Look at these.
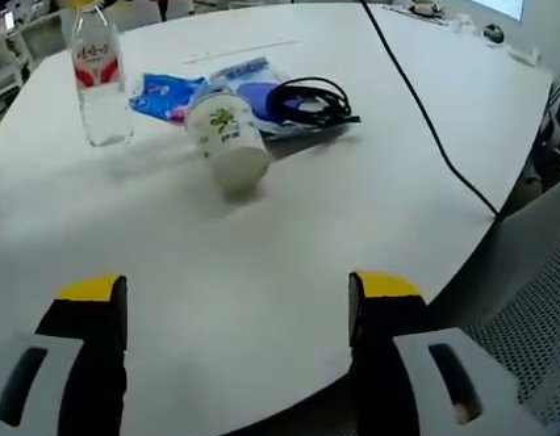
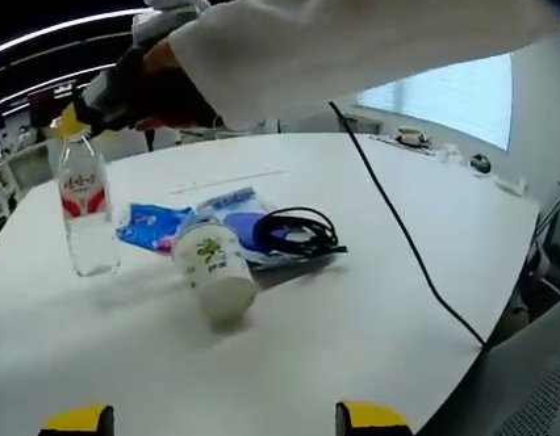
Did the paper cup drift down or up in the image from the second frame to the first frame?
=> up
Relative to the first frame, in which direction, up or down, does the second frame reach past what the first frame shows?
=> up
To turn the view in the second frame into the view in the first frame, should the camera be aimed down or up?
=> down
